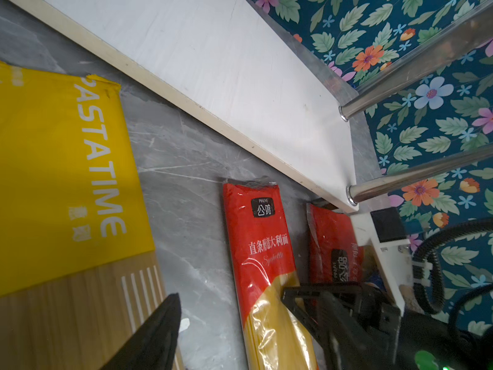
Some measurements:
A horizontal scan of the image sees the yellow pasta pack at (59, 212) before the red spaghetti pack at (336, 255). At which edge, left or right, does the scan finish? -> right
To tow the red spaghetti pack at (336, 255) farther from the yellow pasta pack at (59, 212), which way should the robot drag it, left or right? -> right
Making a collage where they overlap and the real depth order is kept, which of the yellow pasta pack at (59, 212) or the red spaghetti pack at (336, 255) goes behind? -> the red spaghetti pack
